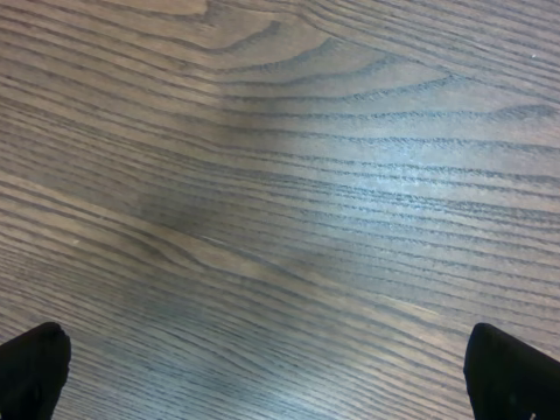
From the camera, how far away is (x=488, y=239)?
202mm

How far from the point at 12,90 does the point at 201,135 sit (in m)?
0.108

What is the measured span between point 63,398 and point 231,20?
0.755ft

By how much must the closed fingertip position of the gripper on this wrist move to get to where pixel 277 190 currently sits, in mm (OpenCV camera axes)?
(4, -44, 106)

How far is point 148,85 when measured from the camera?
19.9cm

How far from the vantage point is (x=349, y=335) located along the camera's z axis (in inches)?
8.09

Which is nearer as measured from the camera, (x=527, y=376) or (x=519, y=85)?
(x=527, y=376)

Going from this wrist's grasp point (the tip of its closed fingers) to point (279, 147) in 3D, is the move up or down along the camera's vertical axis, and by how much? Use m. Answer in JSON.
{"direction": "up", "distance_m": 0.067}

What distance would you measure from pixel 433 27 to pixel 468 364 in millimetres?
171

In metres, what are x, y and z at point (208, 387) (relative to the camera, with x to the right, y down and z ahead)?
(-0.040, 0.099, 0.208)

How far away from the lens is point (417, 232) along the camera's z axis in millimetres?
202

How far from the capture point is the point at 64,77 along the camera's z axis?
7.83 inches

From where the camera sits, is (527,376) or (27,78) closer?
(527,376)

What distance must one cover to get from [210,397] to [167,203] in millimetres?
110

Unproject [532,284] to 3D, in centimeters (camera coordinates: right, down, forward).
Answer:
(13.2, 3.9, 20.3)

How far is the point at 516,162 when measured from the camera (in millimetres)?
199

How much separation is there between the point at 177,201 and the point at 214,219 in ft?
0.072

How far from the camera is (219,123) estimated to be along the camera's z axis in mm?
200

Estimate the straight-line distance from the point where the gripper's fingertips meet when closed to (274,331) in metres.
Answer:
0.115

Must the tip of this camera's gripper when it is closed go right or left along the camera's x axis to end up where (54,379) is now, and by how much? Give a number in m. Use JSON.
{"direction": "left", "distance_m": 0.048}

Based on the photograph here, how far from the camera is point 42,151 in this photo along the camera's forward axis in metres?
0.201

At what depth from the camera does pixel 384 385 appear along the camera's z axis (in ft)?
0.679

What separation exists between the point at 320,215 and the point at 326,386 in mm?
94

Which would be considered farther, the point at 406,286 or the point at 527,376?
the point at 406,286

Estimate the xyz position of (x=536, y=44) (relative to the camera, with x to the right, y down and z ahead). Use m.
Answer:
(0.129, -0.083, 0.196)
